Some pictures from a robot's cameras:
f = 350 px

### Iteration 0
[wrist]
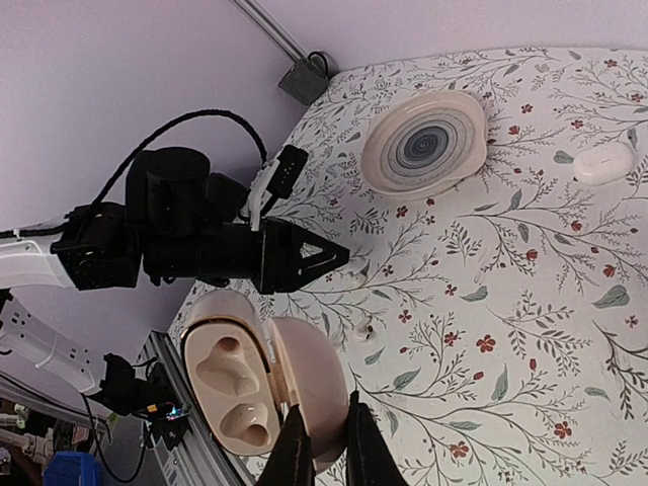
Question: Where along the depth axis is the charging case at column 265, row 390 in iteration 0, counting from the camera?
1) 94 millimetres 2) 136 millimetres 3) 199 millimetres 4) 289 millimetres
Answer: 1


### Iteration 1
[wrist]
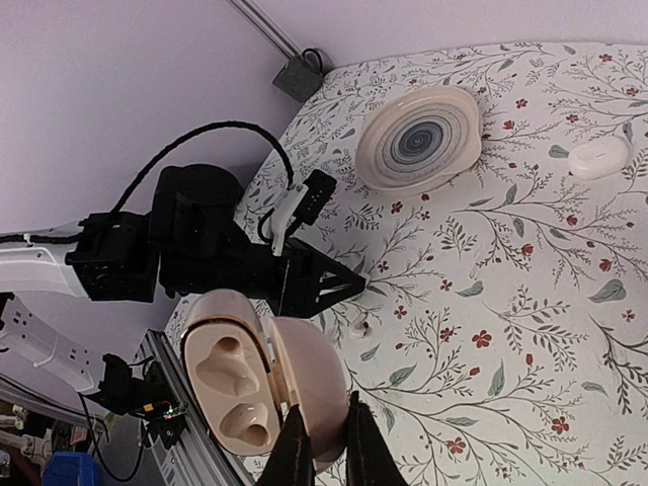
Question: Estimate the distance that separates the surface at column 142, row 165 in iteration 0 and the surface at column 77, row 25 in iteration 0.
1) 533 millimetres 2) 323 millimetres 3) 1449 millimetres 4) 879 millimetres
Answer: 1

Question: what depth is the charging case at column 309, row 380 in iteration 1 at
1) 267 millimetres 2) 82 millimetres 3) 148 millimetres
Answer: 2

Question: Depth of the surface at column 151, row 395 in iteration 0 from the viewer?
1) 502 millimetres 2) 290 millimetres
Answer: 1

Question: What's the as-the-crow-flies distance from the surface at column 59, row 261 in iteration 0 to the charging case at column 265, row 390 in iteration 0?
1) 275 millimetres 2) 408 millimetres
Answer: 1

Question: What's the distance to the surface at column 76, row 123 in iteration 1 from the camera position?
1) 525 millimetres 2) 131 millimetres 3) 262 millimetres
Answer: 1

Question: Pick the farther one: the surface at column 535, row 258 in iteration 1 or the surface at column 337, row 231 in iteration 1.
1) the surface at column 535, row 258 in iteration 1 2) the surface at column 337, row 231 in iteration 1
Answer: 2

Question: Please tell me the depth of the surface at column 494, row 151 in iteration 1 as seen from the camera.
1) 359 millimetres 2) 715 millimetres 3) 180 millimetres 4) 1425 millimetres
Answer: 1

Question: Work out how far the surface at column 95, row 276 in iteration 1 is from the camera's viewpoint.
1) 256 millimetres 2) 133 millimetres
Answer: 1

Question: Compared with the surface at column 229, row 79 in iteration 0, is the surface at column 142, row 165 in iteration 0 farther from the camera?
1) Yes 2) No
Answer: 2

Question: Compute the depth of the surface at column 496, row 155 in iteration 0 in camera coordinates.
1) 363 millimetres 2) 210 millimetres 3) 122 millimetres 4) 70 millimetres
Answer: 1

